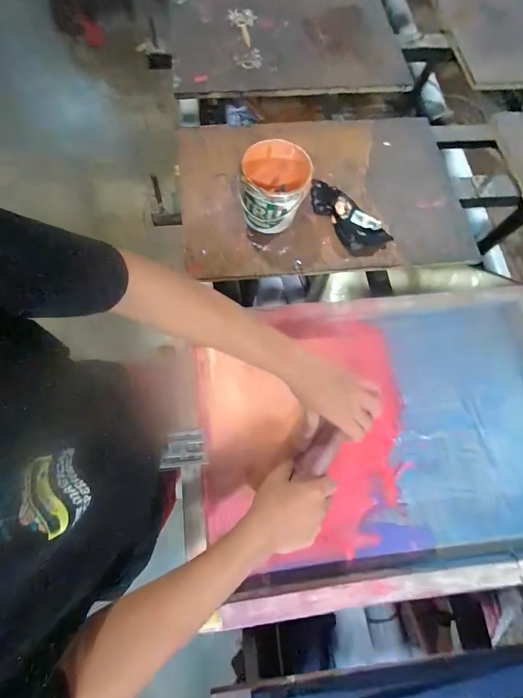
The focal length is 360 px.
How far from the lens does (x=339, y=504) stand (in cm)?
59.5

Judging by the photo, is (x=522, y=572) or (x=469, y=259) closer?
(x=522, y=572)

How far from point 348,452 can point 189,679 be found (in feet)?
4.662

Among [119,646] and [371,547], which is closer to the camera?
[119,646]

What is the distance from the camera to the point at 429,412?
0.647 meters

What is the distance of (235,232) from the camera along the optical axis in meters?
0.722

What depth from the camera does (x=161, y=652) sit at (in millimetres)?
350

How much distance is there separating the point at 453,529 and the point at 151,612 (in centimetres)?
46.0

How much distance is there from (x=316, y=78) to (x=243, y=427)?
0.990 metres

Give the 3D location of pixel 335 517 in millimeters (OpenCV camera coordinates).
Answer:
(113, 260, 589)

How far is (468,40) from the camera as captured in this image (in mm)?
1265

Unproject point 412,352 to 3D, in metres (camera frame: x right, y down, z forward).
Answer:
(0.269, 0.003, 0.670)

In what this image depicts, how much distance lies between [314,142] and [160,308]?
24.52 inches

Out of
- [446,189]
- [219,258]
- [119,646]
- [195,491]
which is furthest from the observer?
[446,189]

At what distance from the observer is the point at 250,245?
71.6 cm

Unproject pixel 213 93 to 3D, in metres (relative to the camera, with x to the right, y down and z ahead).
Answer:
(-0.122, -0.646, 0.859)

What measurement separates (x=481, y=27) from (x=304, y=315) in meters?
1.372

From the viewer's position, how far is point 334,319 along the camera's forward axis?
2.143ft

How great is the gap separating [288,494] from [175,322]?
0.811 feet

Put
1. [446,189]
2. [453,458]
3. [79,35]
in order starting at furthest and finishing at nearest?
[79,35], [446,189], [453,458]

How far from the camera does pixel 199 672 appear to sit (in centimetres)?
145.1

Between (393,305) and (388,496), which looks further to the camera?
(393,305)

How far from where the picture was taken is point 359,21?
0.985 m
